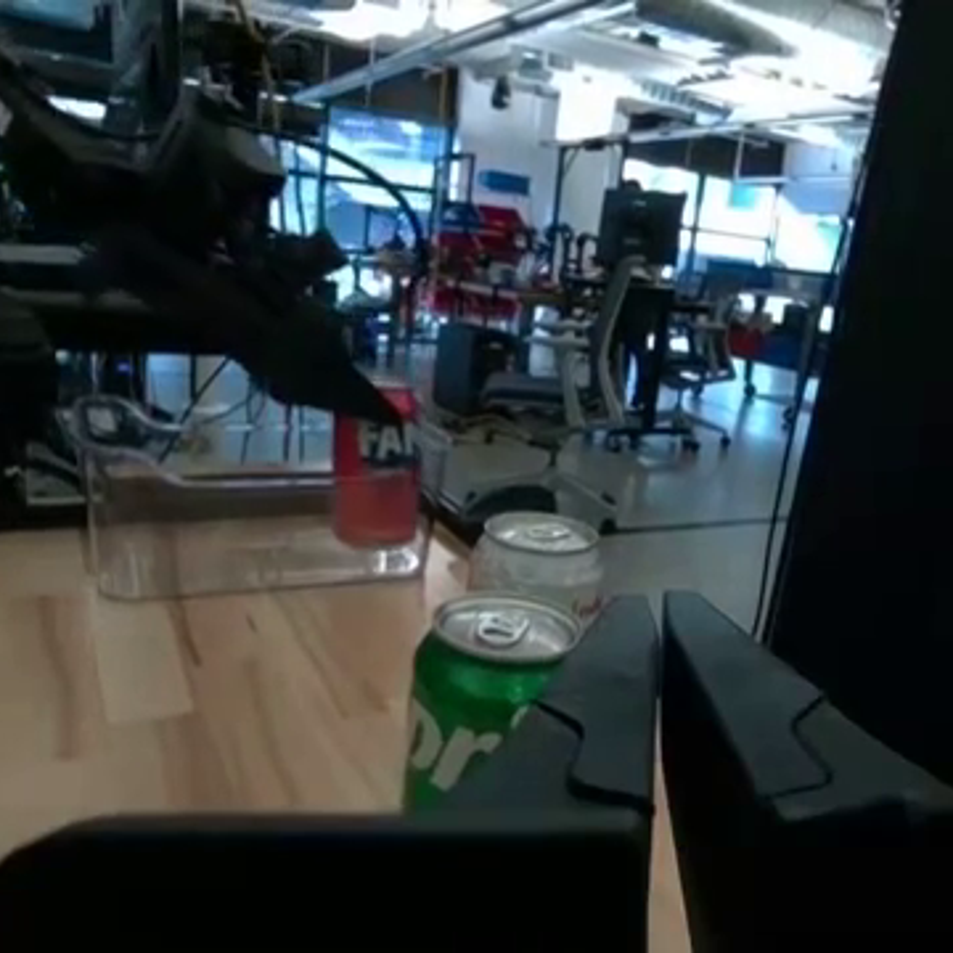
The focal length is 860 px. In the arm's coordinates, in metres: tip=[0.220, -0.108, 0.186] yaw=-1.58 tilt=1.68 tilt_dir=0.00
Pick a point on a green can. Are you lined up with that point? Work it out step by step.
Green can: pixel (499, 644)
Spot straight below the gripper: below the picture
Gap right in the picture: about -0.021 m
Gap up in the picture: about 0.167 m
Picture right, in the arm's axes = (cos(yaw), sin(yaw)) = (cos(-1.58), sin(-1.58)) = (-0.009, -1.000)
Picture up, in the arm's axes = (-sin(yaw), cos(yaw)) = (1.000, -0.009)
Move = gap right * picture right + gap up * picture up = -0.021 * (-0.009, -1.000) + 0.167 * (1.000, -0.009) = (0.167, 0.019) m
Goal = tip + move = (0.220, -0.108) + (0.167, 0.019) = (0.387, -0.089) m
Length of the move = sqrt(0.167^2 + 0.019^2) = 0.168 m
Lined up (within 0.02 m)? 0.168 >= 0.02, so no
